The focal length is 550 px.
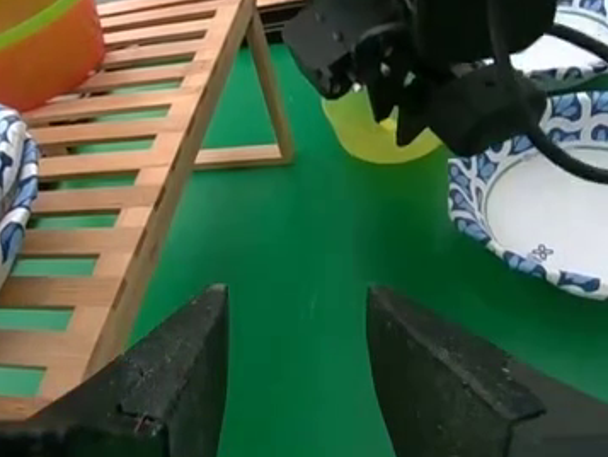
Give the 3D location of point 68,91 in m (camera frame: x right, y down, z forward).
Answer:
(-0.148, -0.086, 0.331)

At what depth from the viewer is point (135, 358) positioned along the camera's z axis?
7.3cm

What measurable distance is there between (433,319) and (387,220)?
0.35 metres

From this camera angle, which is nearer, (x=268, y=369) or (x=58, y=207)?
(x=58, y=207)

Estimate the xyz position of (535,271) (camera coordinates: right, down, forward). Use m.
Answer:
(0.132, 0.025, 0.332)

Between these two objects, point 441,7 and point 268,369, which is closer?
point 441,7

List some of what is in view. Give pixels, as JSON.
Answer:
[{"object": "small orange bowl", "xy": [14, 26]}]

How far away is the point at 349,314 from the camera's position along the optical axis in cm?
38.9

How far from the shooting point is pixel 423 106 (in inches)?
13.19

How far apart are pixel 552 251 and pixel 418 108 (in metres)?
0.14

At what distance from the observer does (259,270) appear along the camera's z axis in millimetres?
431

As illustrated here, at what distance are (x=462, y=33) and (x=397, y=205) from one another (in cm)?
21.1

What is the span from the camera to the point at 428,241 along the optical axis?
419 mm

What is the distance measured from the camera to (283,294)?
412 millimetres

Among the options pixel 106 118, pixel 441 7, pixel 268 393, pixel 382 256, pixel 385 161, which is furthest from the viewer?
pixel 385 161

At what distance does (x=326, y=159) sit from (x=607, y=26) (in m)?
0.28

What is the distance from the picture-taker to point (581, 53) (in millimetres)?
522

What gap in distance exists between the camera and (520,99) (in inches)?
11.75
